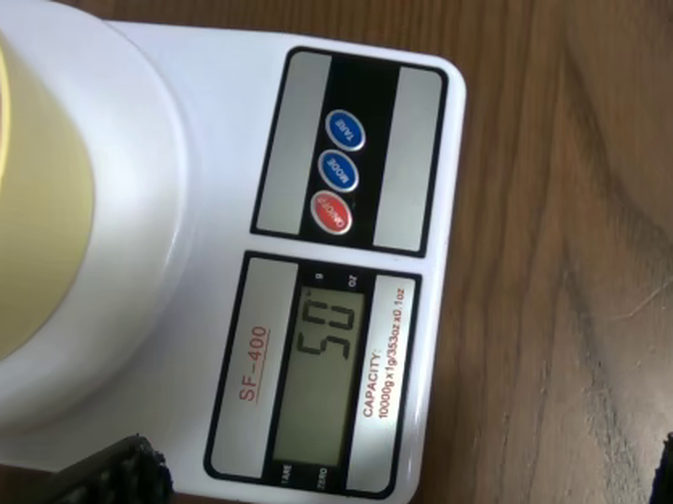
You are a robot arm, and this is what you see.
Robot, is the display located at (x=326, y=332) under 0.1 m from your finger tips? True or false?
true
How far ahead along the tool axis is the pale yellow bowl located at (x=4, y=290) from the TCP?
roughly 3.3 cm
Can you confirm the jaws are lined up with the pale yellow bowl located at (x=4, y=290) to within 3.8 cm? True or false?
false
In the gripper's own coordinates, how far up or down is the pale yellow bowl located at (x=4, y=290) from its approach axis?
up: 2.1 cm
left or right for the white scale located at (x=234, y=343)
left
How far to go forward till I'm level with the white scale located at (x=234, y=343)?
roughly 6.4 cm
